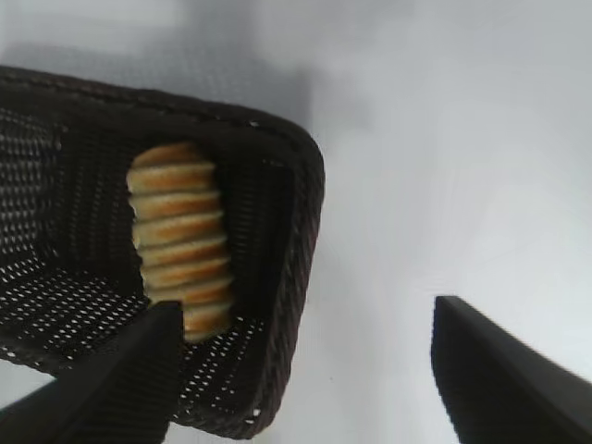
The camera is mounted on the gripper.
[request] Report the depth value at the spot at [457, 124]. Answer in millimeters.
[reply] 262 mm, roughly.
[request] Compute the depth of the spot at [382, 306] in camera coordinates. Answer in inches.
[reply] The camera is 11.1 in from the spot at [382, 306].
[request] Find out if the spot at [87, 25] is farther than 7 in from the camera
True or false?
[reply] true
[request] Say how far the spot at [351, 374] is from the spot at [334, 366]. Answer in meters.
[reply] I'd say 0.011 m.
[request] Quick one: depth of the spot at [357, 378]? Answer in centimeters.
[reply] 29.1 cm from the camera.
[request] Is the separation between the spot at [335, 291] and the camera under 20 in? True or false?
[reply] true
